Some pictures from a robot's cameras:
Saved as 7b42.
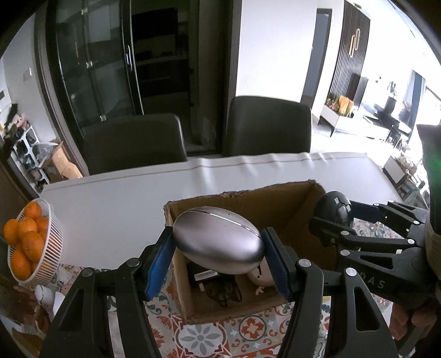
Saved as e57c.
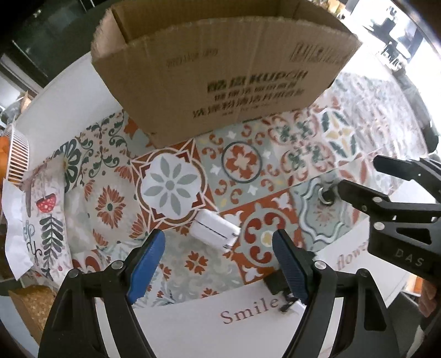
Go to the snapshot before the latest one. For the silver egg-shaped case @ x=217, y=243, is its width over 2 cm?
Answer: yes
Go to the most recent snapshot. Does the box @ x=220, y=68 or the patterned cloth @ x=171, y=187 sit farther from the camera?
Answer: The patterned cloth, it's more distant.
